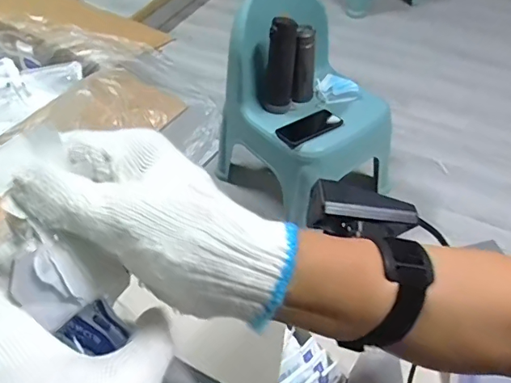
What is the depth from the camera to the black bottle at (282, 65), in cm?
122.0
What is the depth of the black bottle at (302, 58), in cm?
125.1
